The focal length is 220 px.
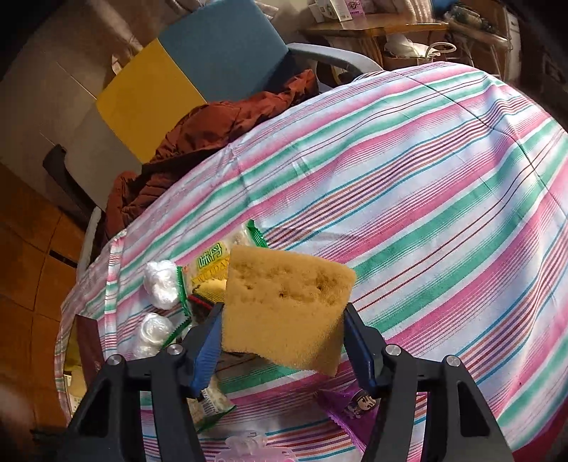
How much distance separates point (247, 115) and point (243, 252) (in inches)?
15.26

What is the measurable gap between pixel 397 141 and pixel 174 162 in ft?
1.401

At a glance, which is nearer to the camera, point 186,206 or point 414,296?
point 414,296

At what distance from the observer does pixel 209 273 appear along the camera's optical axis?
0.205 metres

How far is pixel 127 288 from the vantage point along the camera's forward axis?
29.7 cm

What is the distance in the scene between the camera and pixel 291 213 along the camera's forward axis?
0.218 metres

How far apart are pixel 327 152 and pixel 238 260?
0.182 metres

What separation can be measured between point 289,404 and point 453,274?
162mm

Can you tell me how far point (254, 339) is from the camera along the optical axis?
0.330ft

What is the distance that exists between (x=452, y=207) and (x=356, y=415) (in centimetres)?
17.9

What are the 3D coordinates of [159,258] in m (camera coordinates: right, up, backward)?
(-0.180, -0.014, -0.283)

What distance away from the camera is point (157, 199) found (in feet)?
1.206

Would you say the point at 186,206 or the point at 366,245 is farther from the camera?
the point at 186,206

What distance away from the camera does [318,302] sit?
4.33 inches

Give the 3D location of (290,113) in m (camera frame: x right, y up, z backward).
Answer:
(0.012, 0.215, -0.301)

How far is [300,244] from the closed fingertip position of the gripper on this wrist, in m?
0.083

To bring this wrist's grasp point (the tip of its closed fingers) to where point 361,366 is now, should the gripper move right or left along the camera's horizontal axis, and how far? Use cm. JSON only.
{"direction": "right", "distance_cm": 3.1}

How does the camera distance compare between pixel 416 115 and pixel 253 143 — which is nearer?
pixel 416 115

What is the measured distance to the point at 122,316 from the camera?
0.273m

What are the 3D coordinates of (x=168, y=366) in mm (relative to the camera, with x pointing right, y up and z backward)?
(-41, -42, -62)

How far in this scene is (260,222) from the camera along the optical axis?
0.757 feet

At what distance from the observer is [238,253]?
0.119m

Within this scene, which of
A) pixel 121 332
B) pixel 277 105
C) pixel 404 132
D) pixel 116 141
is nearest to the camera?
pixel 404 132

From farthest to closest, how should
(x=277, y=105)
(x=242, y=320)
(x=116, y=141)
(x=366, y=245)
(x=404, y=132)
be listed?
(x=116, y=141), (x=277, y=105), (x=404, y=132), (x=366, y=245), (x=242, y=320)

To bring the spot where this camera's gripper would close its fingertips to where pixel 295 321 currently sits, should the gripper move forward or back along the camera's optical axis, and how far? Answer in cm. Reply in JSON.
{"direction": "back", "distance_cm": 2.4}

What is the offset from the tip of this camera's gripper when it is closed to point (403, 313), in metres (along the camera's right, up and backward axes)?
(0.087, -0.011, -0.008)

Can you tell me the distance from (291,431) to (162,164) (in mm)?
529
